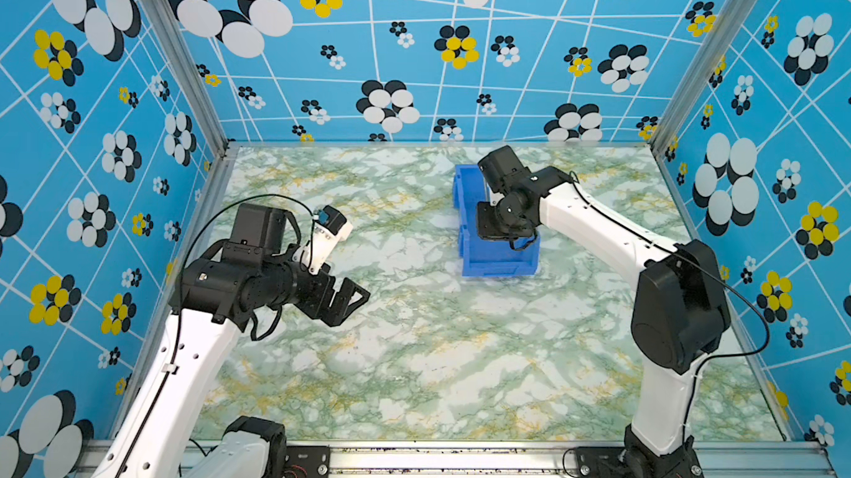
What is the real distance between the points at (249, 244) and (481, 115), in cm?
79.9
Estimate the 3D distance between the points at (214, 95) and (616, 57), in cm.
97.4
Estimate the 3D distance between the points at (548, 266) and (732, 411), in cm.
39.5
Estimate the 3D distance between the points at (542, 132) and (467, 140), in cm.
20.3
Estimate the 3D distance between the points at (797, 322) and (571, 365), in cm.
40.4
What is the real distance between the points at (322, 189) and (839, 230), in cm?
99.6
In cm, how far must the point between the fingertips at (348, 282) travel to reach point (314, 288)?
10.4
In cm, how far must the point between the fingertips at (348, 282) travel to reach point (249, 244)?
22.0
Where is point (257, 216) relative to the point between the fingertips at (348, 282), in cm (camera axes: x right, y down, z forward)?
-8.4, -11.7, -17.7
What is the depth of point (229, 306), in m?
0.471
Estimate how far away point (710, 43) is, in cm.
100.2
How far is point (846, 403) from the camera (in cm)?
72.9
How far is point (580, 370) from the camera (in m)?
0.857
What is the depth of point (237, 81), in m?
1.108
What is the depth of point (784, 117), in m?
0.849
